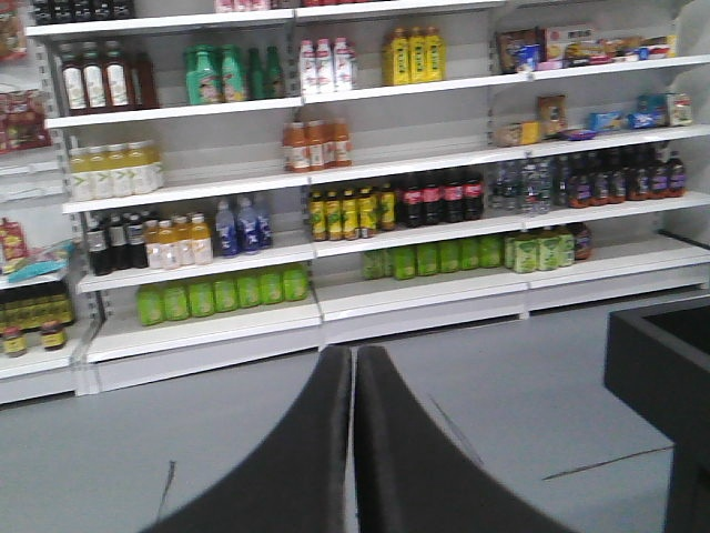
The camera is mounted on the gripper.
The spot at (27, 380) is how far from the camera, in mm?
2058 mm
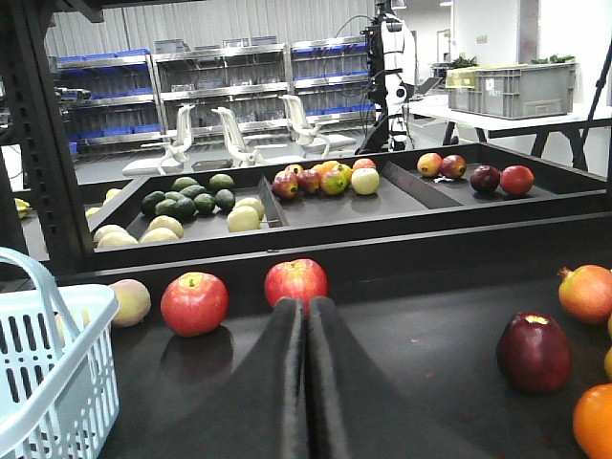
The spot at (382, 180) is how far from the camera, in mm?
1565 mm
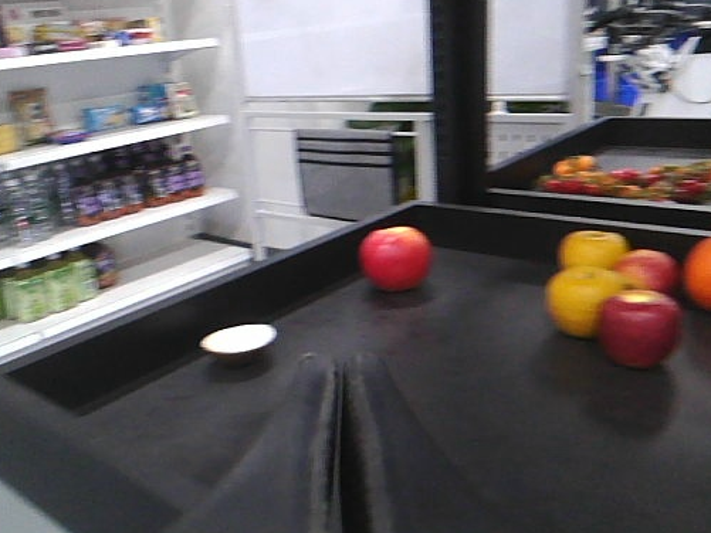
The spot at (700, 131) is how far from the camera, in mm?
1638 mm
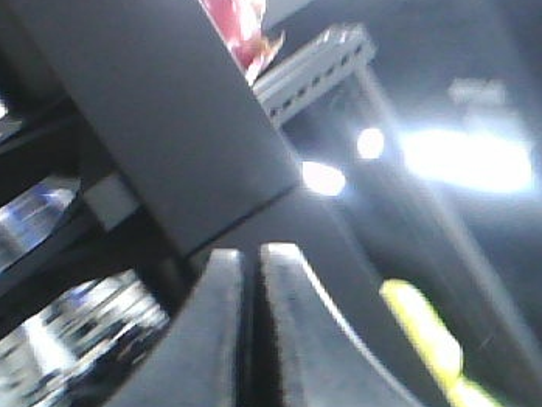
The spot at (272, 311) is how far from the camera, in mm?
98 mm
